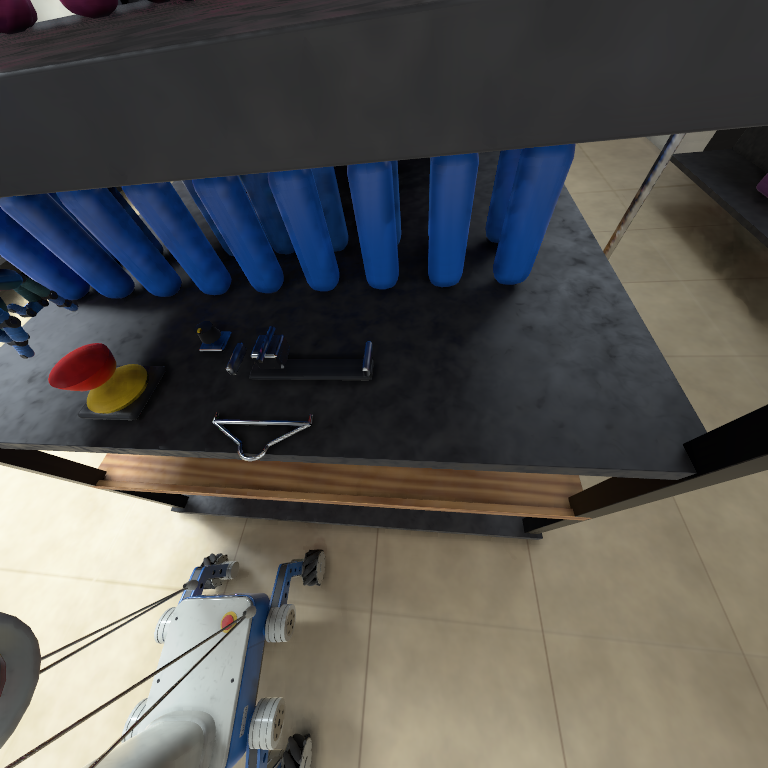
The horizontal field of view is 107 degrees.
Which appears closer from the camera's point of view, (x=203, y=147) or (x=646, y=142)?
(x=203, y=147)

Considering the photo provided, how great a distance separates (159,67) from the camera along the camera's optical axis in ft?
0.338

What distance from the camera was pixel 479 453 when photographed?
18.07 inches

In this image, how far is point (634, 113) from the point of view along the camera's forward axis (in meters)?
0.104

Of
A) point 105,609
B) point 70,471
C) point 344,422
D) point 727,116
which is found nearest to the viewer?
point 727,116

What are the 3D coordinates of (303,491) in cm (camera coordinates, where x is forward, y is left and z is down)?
(85.1, 24.3, 32.4)

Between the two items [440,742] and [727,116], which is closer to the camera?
[727,116]

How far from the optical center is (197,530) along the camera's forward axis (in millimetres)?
1271

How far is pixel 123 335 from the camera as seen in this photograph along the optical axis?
71.3 centimetres

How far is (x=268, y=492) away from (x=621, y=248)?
2.679 m

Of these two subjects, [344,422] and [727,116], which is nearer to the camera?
[727,116]

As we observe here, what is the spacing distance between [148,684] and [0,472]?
1487mm

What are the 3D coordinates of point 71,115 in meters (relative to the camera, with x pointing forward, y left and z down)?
(0.117, 0.129, -0.111)

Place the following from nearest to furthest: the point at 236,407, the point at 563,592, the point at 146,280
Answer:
the point at 236,407, the point at 146,280, the point at 563,592

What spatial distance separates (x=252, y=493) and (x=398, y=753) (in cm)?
90.8

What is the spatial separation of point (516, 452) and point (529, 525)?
78.0cm

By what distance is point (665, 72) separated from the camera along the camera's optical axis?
9.5 cm

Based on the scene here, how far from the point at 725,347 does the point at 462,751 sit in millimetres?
2139

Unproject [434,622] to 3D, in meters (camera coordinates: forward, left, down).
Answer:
(1.015, -0.182, 0.858)

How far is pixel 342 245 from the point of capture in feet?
2.578

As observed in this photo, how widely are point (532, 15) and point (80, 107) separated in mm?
171

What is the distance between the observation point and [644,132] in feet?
0.353

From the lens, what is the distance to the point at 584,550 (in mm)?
1084
